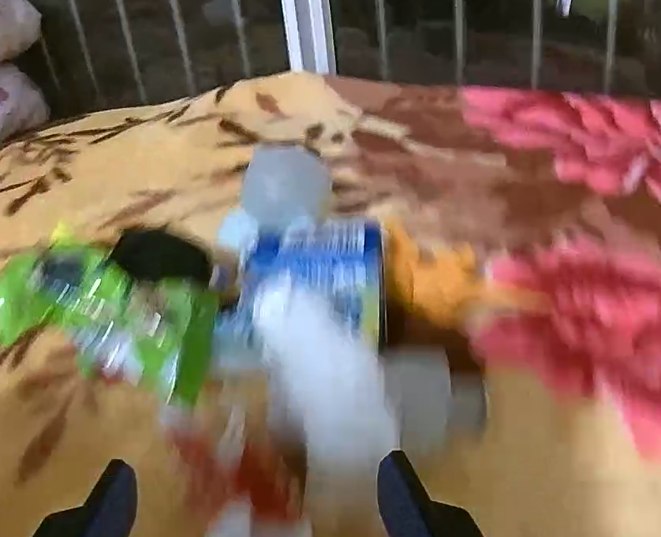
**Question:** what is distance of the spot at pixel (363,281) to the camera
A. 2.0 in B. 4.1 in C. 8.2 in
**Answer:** C

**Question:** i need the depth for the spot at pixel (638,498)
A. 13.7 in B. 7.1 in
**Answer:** B

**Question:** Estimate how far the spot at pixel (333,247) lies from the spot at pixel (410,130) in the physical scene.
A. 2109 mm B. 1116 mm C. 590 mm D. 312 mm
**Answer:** D

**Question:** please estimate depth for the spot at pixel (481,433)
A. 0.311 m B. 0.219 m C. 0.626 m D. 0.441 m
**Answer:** B

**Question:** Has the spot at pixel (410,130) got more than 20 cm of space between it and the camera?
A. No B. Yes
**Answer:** B

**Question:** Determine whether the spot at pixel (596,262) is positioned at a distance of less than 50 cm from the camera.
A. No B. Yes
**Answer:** B

